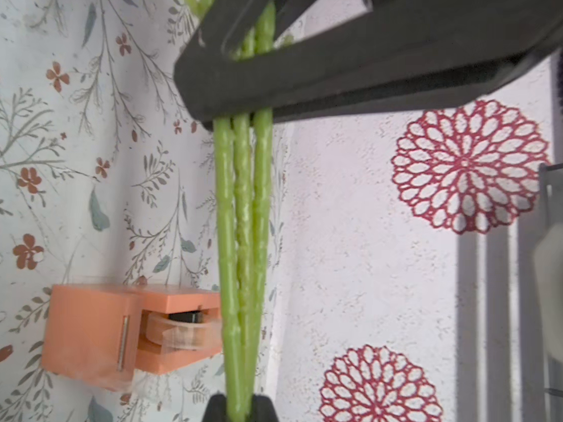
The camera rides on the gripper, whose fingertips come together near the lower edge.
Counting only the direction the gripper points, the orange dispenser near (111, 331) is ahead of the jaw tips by 6.8 cm.
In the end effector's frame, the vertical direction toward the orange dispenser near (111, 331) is down.
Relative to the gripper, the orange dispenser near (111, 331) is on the left.
